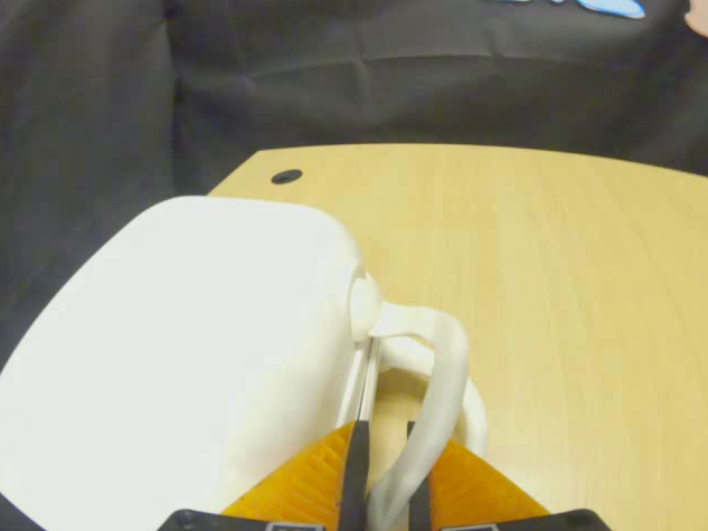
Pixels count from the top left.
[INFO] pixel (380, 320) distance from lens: 16.7 centimeters
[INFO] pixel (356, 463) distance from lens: 10.1 centimeters
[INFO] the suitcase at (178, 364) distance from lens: 13.5 centimeters
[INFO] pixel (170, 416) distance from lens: 11.8 centimeters
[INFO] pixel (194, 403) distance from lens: 12.4 centimeters
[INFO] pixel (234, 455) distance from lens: 11.1 centimeters
